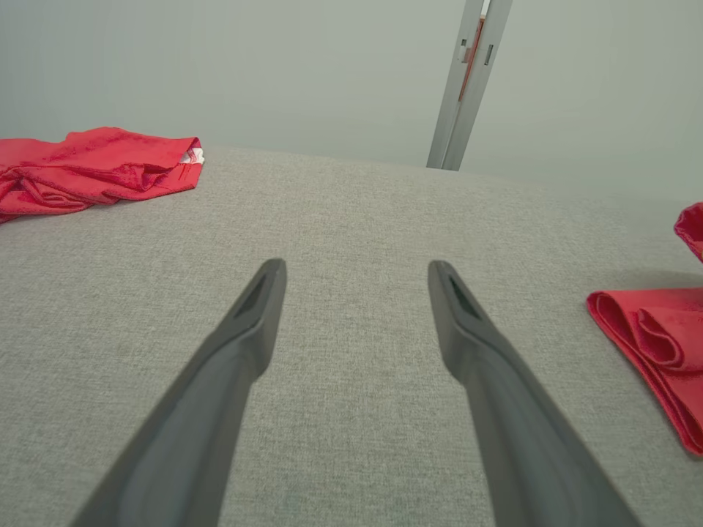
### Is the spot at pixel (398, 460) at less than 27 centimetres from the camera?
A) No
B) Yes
B

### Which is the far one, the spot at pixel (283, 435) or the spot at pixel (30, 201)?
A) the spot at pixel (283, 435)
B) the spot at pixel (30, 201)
B

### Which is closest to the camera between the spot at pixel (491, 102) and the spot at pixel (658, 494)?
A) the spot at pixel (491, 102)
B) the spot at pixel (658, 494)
B

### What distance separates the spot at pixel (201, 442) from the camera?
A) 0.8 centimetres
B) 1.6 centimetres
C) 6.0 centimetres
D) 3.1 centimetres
C

